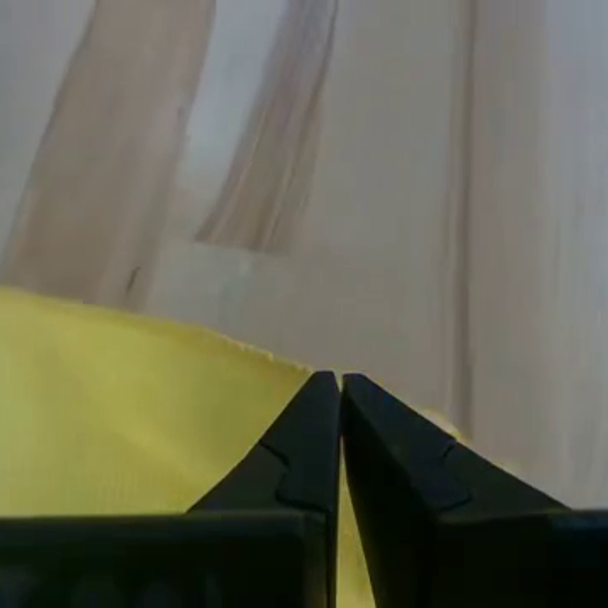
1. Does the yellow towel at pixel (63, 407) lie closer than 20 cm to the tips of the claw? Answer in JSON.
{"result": true}
